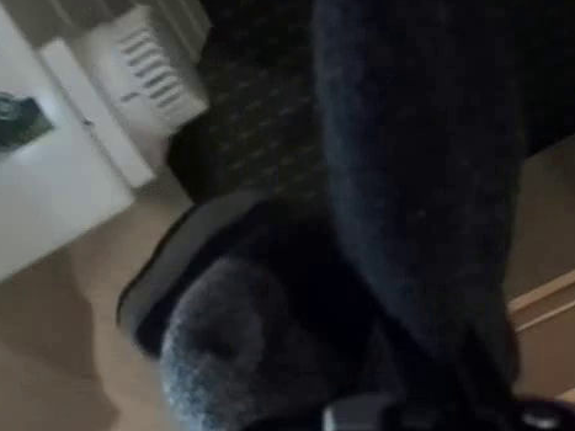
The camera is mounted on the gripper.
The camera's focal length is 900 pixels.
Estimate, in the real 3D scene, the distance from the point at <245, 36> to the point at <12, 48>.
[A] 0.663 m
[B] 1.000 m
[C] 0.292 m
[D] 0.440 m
[A] 0.663 m
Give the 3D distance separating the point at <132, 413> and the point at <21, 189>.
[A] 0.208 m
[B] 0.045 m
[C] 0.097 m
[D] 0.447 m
[A] 0.208 m
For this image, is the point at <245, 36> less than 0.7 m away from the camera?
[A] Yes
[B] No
[B] No
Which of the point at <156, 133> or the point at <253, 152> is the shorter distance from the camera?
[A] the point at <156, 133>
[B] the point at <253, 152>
[A] the point at <156, 133>
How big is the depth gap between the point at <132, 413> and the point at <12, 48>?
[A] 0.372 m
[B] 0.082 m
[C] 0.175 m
[C] 0.175 m
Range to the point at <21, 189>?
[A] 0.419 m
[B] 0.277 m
[A] 0.419 m
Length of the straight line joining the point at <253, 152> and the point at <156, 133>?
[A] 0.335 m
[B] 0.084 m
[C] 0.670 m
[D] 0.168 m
[C] 0.670 m
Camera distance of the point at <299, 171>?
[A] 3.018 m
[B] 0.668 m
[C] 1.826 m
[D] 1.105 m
[D] 1.105 m
